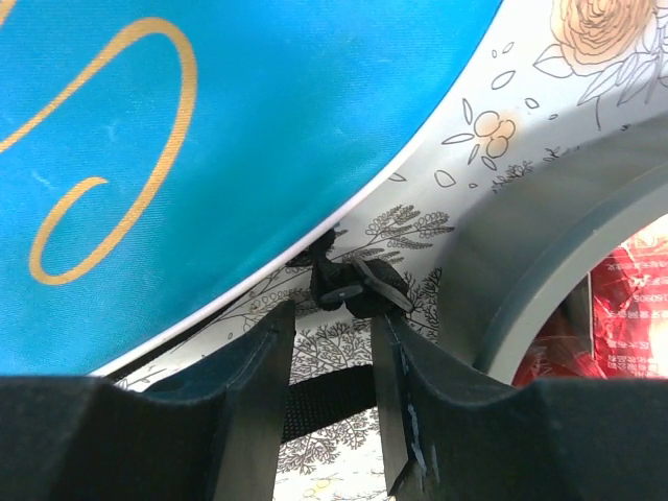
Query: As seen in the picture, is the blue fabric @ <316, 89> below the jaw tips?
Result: no
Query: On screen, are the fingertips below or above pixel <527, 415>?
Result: above
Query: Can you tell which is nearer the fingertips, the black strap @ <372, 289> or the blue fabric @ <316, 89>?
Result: the black strap
